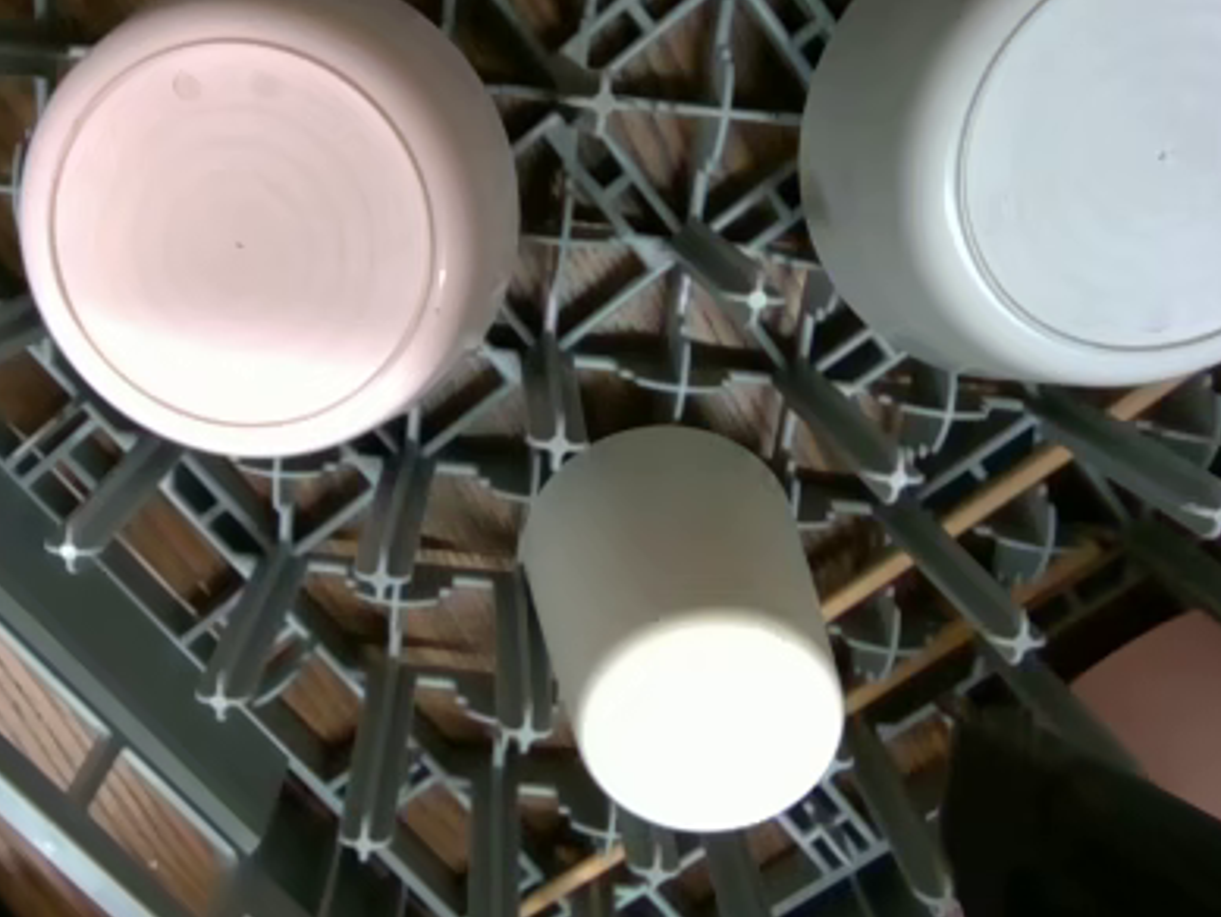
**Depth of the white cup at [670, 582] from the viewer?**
21.6 cm

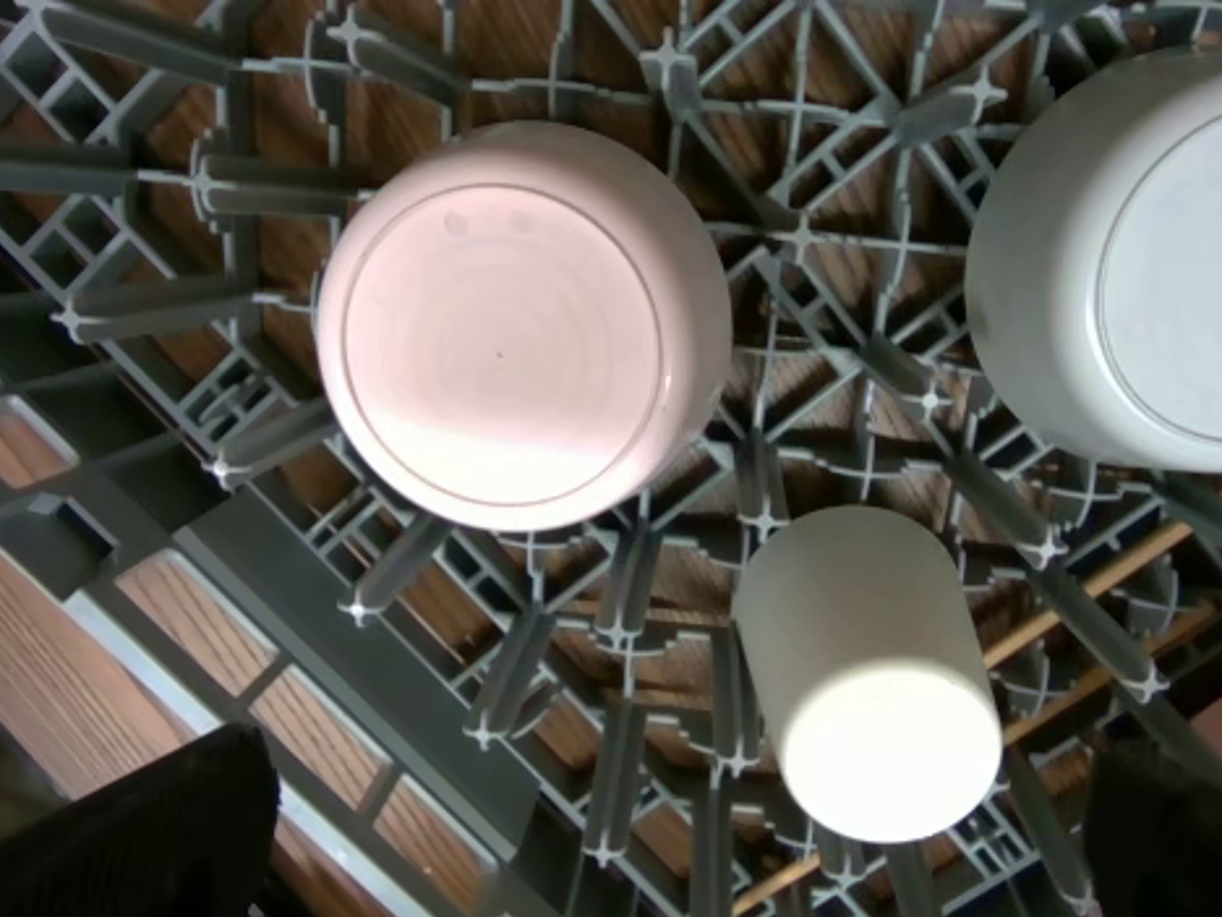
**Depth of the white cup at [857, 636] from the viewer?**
21.8 cm

